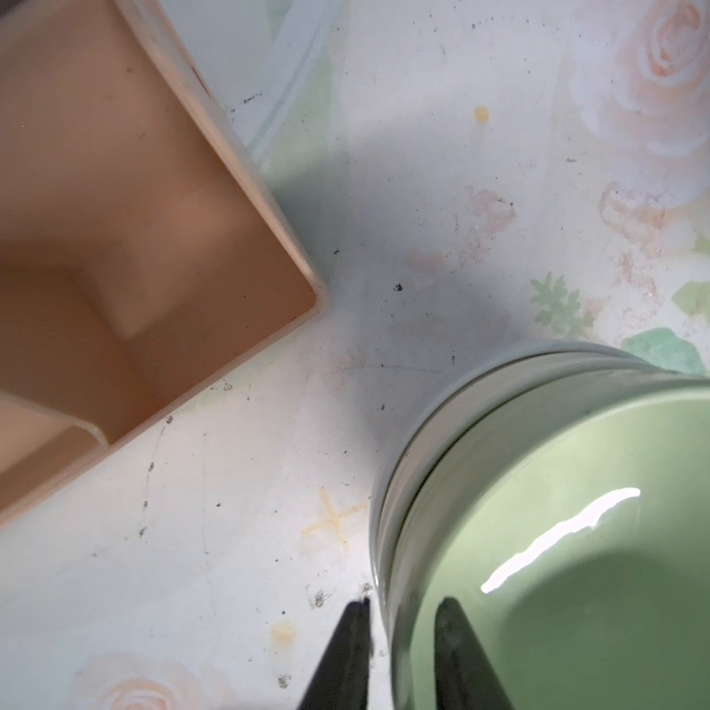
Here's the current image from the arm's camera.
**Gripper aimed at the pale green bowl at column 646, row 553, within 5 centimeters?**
Nope.

